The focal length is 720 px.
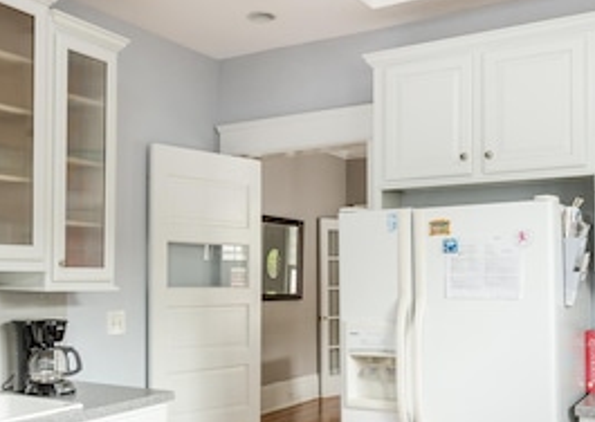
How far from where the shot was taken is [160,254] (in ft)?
12.8

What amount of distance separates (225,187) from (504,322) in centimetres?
211

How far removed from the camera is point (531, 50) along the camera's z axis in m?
3.14

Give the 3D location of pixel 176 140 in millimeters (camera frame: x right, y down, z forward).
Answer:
(-697, -392, 4218)

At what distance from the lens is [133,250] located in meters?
3.85

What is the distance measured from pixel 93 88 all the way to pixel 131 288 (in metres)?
1.09

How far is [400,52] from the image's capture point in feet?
11.3

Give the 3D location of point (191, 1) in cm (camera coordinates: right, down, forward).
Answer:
(-51, -100, 361)

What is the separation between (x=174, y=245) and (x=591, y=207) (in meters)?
2.17

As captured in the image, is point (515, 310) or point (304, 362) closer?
point (515, 310)

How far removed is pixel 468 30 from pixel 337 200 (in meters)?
4.56

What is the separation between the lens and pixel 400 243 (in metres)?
2.88

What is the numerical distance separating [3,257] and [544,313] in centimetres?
203

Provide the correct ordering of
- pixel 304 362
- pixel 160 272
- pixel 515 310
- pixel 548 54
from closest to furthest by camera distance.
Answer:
1. pixel 515 310
2. pixel 548 54
3. pixel 160 272
4. pixel 304 362

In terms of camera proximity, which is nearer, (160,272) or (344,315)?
(344,315)

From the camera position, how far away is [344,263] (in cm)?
305

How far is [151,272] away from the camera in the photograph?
387 cm

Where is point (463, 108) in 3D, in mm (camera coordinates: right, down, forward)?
(742, -444, 3275)

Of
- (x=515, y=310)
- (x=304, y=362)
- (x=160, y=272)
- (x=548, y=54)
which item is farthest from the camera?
(x=304, y=362)

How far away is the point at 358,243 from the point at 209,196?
1.43 metres

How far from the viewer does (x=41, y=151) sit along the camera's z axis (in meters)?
2.93

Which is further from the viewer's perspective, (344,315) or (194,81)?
(194,81)

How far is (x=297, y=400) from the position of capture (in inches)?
282
